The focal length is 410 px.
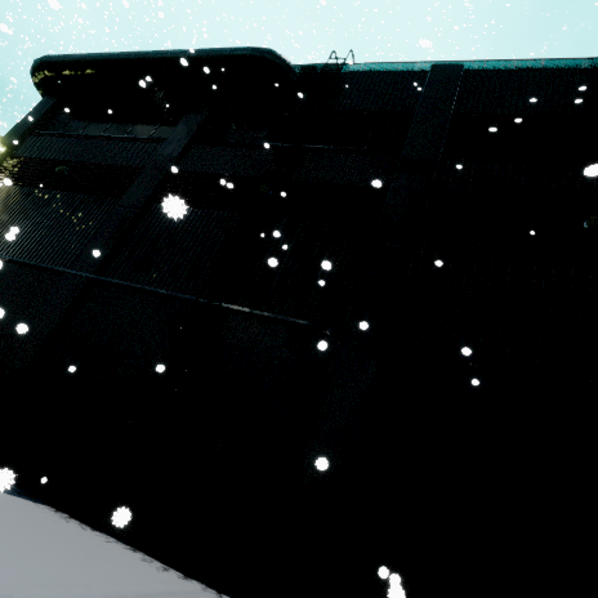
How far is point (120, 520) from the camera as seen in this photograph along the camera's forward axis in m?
4.12

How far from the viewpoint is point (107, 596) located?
4.23m

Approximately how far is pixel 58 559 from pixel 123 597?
0.96 meters

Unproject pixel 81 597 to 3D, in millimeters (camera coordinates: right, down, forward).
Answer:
(-2034, 2783, 3920)

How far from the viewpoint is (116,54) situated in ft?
51.2

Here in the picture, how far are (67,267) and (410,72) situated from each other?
12306mm

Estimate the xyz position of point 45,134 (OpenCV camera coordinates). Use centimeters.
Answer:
(-1013, -665, 1637)

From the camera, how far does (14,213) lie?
45.3 ft

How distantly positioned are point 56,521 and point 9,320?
660cm

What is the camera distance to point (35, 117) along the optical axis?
16893 mm

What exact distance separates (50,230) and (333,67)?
10878mm

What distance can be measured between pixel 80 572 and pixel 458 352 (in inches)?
268

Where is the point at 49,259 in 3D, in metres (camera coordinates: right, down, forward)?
(-7.35, -1.21, 12.13)

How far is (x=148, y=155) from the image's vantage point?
552 inches

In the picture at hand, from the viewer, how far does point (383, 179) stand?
11.0 m

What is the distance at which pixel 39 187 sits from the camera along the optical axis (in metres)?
14.4

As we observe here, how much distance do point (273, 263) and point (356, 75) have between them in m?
11.7

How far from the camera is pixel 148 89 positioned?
16.6 metres
